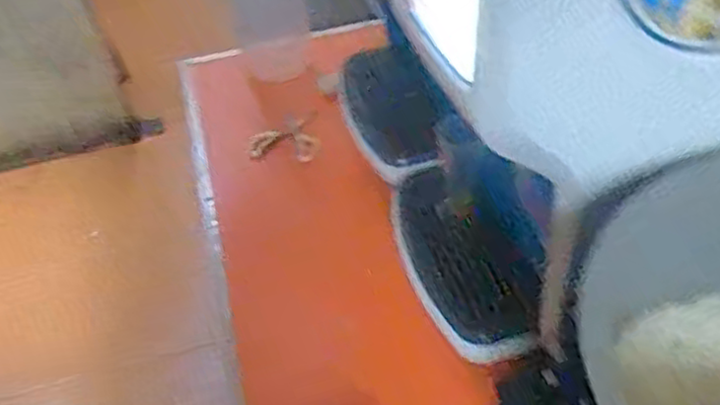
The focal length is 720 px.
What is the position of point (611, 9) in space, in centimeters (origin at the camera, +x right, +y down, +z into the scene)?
(15.1, -11.6, 43.2)

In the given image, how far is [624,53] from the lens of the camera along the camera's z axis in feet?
1.53

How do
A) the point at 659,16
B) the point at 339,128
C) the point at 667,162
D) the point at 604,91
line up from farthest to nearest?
the point at 339,128, the point at 667,162, the point at 604,91, the point at 659,16

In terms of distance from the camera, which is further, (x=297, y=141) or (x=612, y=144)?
(x=297, y=141)

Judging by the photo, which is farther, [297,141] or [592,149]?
[297,141]

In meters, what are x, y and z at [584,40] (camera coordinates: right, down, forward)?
(0.141, -0.102, 0.449)

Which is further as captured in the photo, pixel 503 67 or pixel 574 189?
pixel 574 189

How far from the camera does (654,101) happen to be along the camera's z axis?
505mm

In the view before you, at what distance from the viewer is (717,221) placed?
1.883ft

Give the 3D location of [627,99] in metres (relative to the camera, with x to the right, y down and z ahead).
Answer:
(0.187, -0.072, 0.501)

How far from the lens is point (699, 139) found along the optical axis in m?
0.54

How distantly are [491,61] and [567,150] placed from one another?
115 mm

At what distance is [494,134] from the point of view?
1.710 feet

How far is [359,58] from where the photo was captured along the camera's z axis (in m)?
1.04

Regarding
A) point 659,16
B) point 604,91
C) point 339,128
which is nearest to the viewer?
point 659,16

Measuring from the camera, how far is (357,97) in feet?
3.48

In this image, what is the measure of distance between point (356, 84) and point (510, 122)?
0.56m

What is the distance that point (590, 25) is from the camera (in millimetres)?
439

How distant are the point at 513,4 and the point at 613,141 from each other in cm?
16.3

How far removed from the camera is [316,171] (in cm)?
108.6

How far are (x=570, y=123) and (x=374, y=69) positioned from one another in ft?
1.80

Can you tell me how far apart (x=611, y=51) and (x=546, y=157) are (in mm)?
103

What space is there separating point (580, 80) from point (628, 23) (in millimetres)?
51
